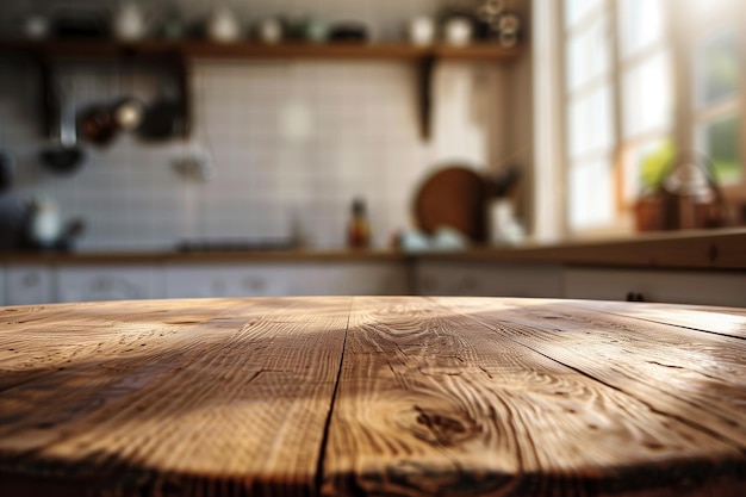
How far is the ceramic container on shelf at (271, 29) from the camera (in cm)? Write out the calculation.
Opposite edges: (270, 17), (270, 43)
Real span ≈ 12.9 cm
Apparent span = 43 - 17 = 26 px
Focal length ≈ 660 px
Depth = focal length · real span / apparent span = 660 · 12.9 / 26 = 327.5 cm
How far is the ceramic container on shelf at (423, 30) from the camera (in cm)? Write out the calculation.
Opposite edges: (421, 15), (421, 46)
Real span ≈ 15.3 cm
Apparent span = 46 - 15 = 31 px
Depth = focal length · real span / apparent span = 660 · 15.3 / 31 = 325.7 cm
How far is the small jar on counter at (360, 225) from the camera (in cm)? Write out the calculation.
Opposite edges: (359, 197), (358, 248)
Real span ≈ 25.7 cm
Apparent span = √((359 - 358)² + (248 - 197)²) = 51 px
Depth = focal length · real span / apparent span = 660 · 25.7 / 51 = 332.6 cm
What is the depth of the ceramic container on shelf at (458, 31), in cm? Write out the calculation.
Opposite edges: (443, 31), (473, 31)
Real span ≈ 15.1 cm
Apparent span = 473 - 443 = 30 px
Depth = focal length · real span / apparent span = 660 · 15.1 / 30 = 332.2 cm
